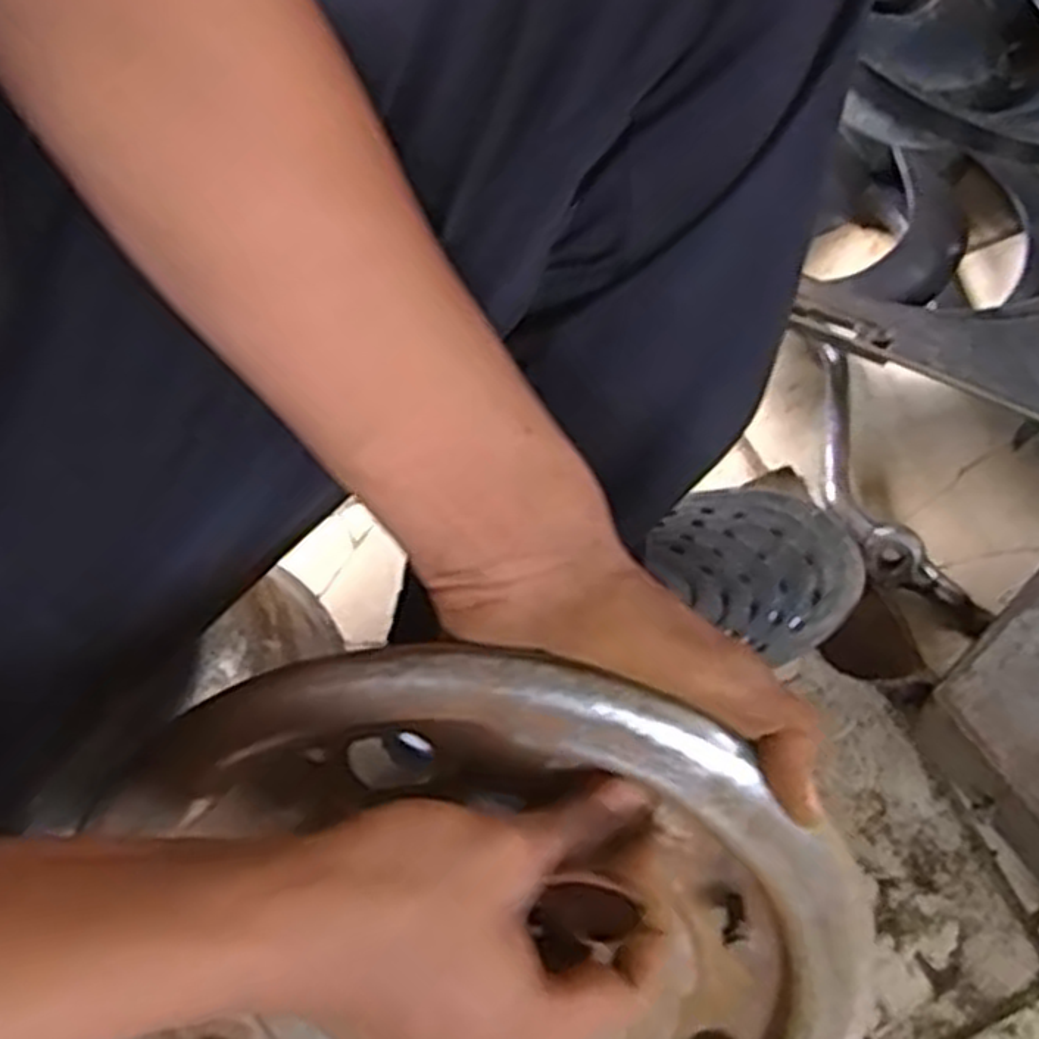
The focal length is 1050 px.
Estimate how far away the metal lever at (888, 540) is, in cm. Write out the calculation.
Edge pixels: (805, 333), (975, 637)
Real size ~ 20.6 cm
Size in pixels = sqrt((975 - 805)**2 + (637 - 333)**2) = 348 px
Distance from the camera = focal length * real size / size in pixels = 1050 * 20.6 / 348 = 62.2 cm
